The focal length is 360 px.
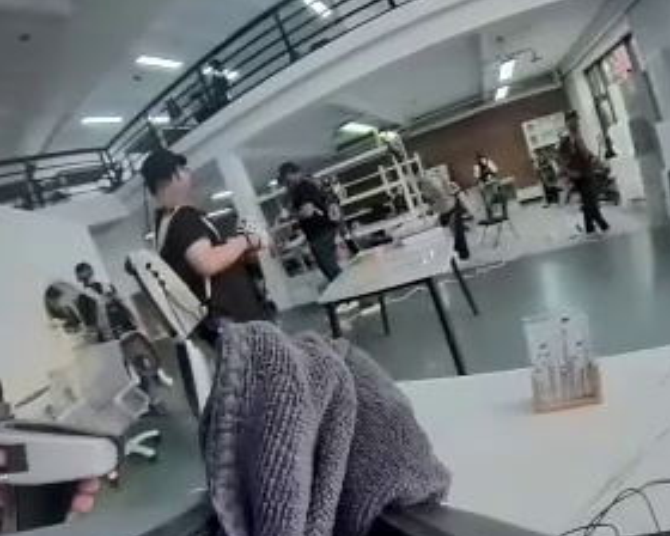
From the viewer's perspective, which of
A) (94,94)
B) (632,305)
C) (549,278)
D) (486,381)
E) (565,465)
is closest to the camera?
(565,465)

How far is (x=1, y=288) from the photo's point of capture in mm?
2429

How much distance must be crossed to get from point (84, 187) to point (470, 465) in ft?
20.406

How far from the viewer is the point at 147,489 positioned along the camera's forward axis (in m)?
1.753

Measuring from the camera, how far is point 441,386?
2.149 ft

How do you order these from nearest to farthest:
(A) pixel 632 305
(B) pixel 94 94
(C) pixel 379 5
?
(A) pixel 632 305
(C) pixel 379 5
(B) pixel 94 94

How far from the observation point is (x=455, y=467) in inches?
17.42

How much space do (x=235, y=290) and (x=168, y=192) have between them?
51.5 cm

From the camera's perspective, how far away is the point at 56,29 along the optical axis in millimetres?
3877

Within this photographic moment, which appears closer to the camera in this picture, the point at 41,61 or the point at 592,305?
the point at 592,305

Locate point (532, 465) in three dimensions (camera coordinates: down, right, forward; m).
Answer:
(0.246, 0.260, 0.396)

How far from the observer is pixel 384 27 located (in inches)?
128.31

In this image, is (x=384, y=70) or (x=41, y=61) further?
(x=41, y=61)

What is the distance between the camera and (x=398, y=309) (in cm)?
347.1

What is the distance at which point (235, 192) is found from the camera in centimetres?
448.6

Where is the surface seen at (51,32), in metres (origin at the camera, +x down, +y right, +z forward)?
(-3.547, -3.941, 3.875)

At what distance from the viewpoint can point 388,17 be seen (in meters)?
3.218

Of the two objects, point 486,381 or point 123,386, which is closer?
point 486,381

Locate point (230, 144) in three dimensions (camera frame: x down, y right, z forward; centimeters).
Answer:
(-153.9, -125.6, 426.1)

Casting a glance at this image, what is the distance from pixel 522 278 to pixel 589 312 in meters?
1.111

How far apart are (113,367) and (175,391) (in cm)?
131.5

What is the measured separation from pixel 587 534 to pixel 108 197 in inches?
245.72

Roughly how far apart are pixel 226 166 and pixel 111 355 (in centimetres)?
297.0
